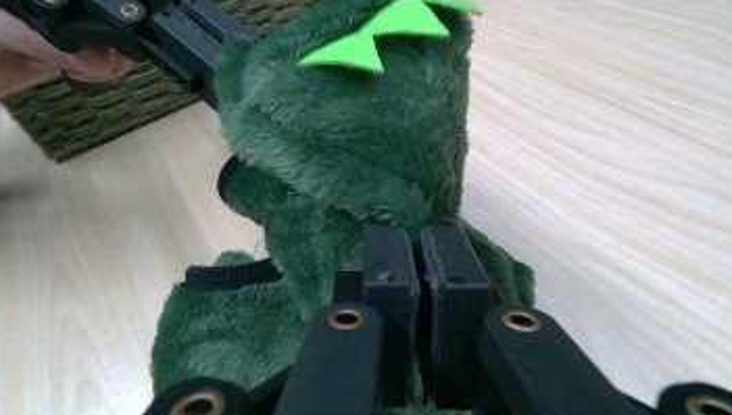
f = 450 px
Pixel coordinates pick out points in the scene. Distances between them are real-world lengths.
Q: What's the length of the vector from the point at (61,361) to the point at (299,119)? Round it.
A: 0.21 m
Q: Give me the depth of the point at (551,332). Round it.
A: 0.07 m
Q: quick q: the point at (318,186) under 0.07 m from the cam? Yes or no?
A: no
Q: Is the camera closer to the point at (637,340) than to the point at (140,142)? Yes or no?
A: yes
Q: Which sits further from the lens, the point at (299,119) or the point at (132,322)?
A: the point at (132,322)
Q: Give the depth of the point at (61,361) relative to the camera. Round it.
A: 0.22 m
